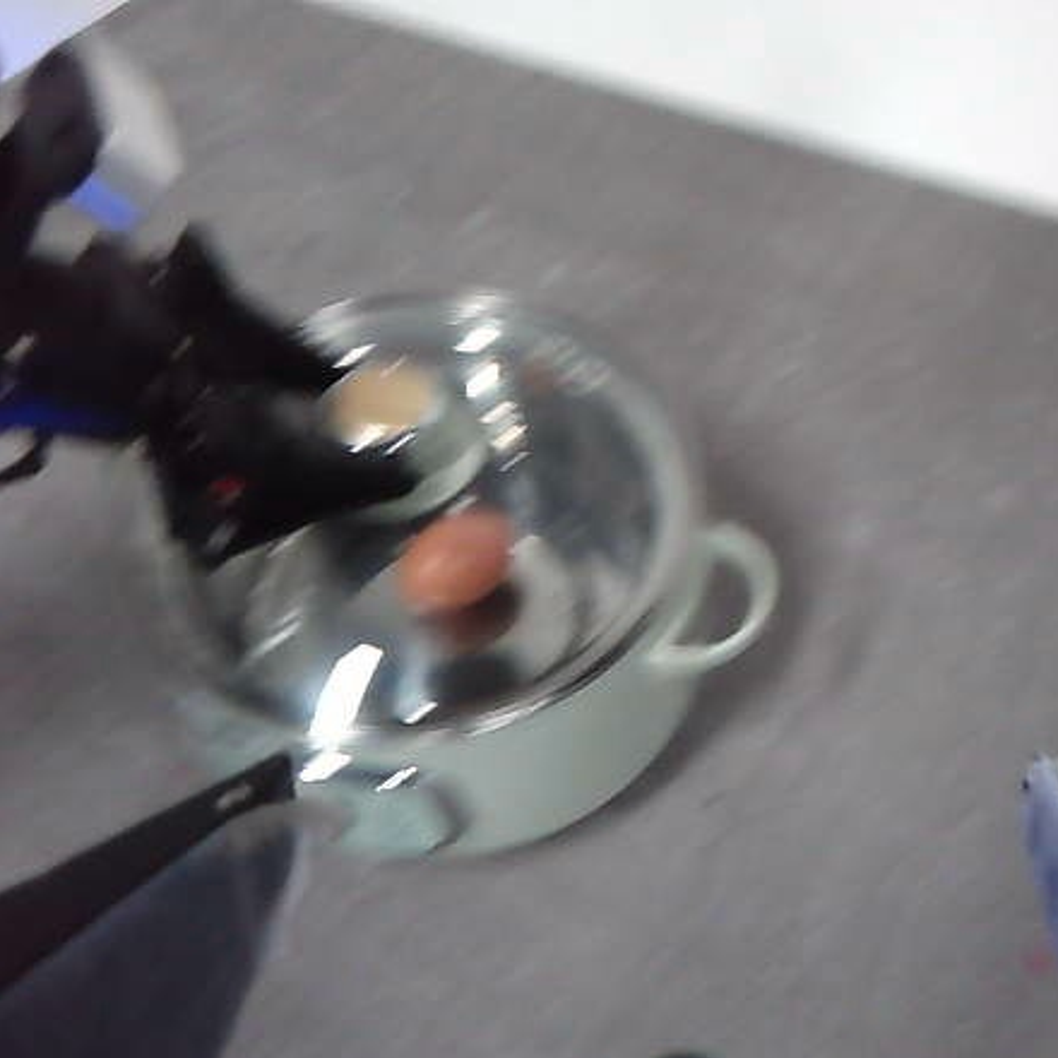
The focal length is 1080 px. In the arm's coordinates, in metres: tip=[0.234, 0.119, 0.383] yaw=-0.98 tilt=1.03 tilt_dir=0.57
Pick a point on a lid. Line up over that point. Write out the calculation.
Lid: at (549, 438)
Spot straight below the gripper: below the picture
Gap right in the picture ≈ -0.047 m
Gap up in the picture ≈ 0.324 m
Picture right, in the arm's axes = (cos(yaw), sin(yaw)) = (cos(-0.98), sin(-0.98)) = (0.557, -0.830)
Picture up, in the arm's axes = (-sin(yaw), cos(yaw)) = (0.830, 0.557)
Move = gap right × picture right + gap up × picture up = -0.047 × (0.557, -0.830) + 0.324 × (0.830, 0.557) = (0.243, 0.219) m
New position = tip + move = (0.234, 0.119) + (0.243, 0.219) = (0.477, 0.338) m
Length of the move = √(0.243² + 0.219²) = 0.327 m
Lined up before the move (within 0.02 m)? 0.327 ≥ 0.02, so no
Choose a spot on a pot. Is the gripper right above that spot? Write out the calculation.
Pot: at (470, 732)
Spot straight below the gripper: below the picture
Gap right in the picture ≈ -0.062 m
Gap up in the picture ≈ 0.136 m
Picture right, in the arm's axes = (cos(yaw), sin(yaw)) = (cos(-0.98), sin(-0.98)) = (0.557, -0.830)
Picture up, in the arm's axes = (-sin(yaw), cos(yaw)) = (0.830, 0.557)
Move = gap right × picture right + gap up × picture up = -0.062 × (0.557, -0.830) + 0.136 × (0.830, 0.557) = (0.078, 0.127) m
New position = tip + move = (0.234, 0.119) + (0.078, 0.127) = (0.312, 0.246) m
Length of the move = √(0.078² + 0.127²) = 0.149 m
Lined up (within 0.02 m)? 0.149 ≥ 0.02, so no
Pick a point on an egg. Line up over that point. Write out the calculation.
Egg: at (453, 563)
Spot straight below the gripper: below the picture
Gap right in the picture ≈ -0.081 m
Gap up in the picture ≈ 0.226 m
Picture right, in the arm's axes = (cos(yaw), sin(yaw)) = (cos(-0.98), sin(-0.98)) = (0.557, -0.830)
Picture up, in the arm's axes = (-sin(yaw), cos(yaw)) = (0.830, 0.557)
Move = gap right × picture right + gap up × picture up = -0.081 × (0.557, -0.830) + 0.226 × (0.830, 0.557) = (0.142, 0.193) m
New position = tip + move = (0.234, 0.119) + (0.142, 0.193) = (0.376, 0.312) m
Length of the move = √(0.142² + 0.193²) = 0.240 m
Lined up before the move (within 0.02 m)? 0.240 ≥ 0.02, so no
